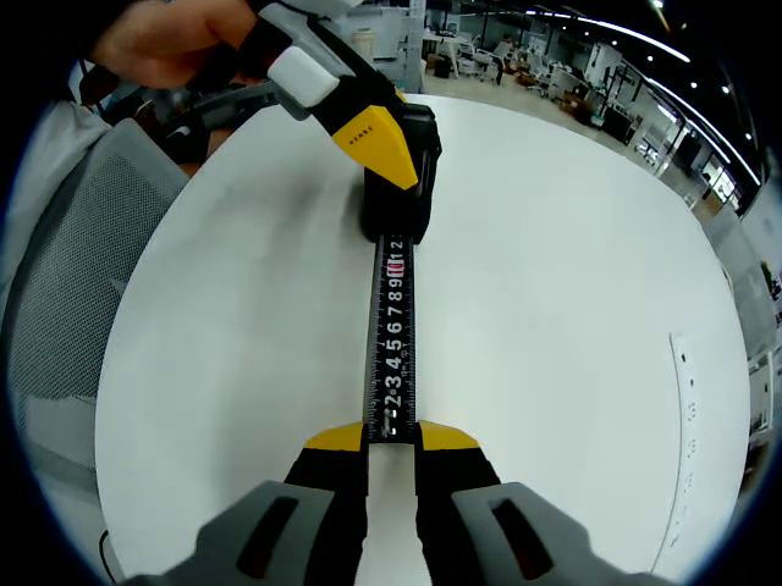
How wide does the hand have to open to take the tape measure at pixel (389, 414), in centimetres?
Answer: 2.3
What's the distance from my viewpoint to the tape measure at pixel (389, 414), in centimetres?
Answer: 11.0
